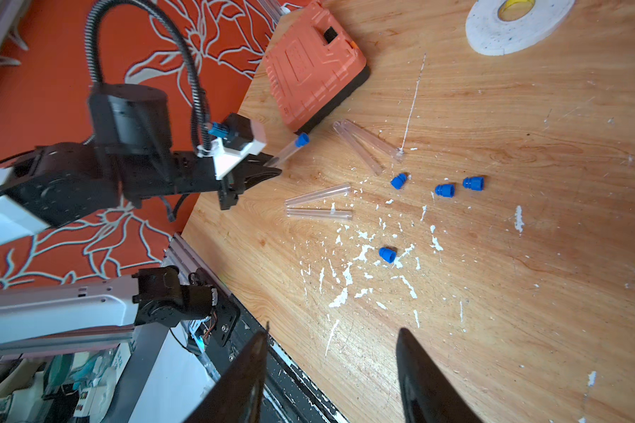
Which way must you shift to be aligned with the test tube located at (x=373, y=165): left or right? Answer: It's right for the test tube located at (x=373, y=165).
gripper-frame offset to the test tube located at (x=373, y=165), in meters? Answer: It's 0.065 m right, 0.030 m down and 0.316 m forward in the gripper's frame.
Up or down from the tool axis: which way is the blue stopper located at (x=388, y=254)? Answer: It's down in the gripper's frame.
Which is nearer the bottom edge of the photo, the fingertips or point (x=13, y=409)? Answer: Point (x=13, y=409) is nearer the bottom of the photo than the fingertips.
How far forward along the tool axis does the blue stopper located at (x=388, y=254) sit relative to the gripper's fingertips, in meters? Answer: Roughly 0.201 m ahead of the tips.
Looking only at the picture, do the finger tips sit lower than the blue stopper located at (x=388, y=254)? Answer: Yes.
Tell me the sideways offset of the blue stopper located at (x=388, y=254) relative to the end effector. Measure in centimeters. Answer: Probably 7.3 cm right.
